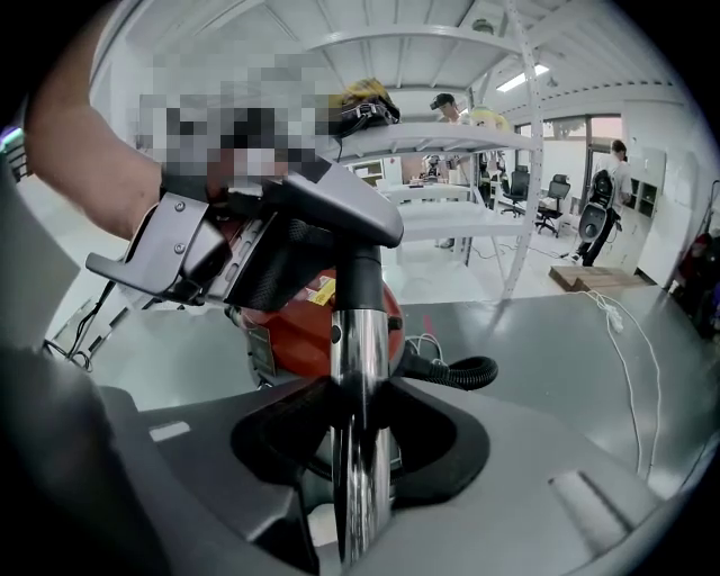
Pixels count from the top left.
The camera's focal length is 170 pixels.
- what's the real distance the black ribbed hose near [456, 372] to the surface at [363, 410]
Measure in mm.
- about 264 millimetres
- Estimate the distance between the camera and the surface at [316, 358]. Measure in mm.
- about 209 millimetres
- How far apart are the surface at [424, 363] and the surface at [414, 194] in real space, point to point in mm?
- about 1205 millimetres
